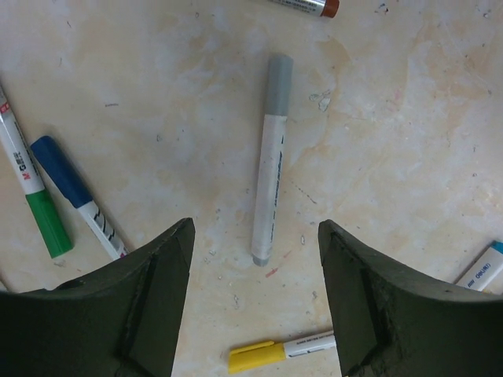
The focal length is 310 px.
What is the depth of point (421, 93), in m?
0.179
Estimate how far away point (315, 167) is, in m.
0.187
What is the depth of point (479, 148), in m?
0.191
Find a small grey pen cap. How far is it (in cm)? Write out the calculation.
Pixel: (280, 63)
Endpoints: (276, 114), (281, 55)
Size in pixels = √((281 - 276)² + (114 - 55)²) = 59 px
Physical size ≈ 3.1 cm
Distance = focal length × physical size / size in pixels = 310 × 3.1 / 59 = 16.3 cm
